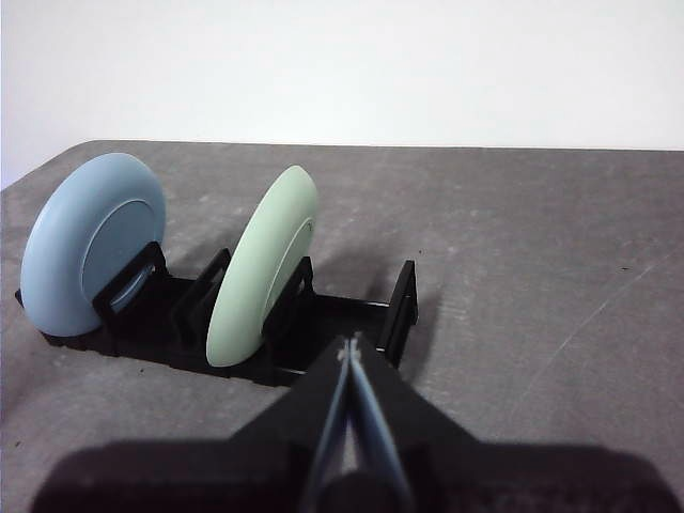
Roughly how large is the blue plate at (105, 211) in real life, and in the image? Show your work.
Real size ≈ 18.4 cm
Edges: (31, 321), (145, 164)
Size in pixels = sqrt((145 - 31)^2 + (321 - 164)^2) = 194 px
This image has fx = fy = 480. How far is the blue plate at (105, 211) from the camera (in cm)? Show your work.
Distance from the camera = focal length * real size / size in pixels = 480 * 18.4 / 194 = 45.5 cm
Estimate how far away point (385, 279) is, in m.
0.565
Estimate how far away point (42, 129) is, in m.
1.045
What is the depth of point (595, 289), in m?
0.508
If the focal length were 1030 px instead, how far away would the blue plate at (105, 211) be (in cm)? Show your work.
Distance from the camera = focal length * real size / size in pixels = 1030 * 18.4 / 194 = 97.7 cm
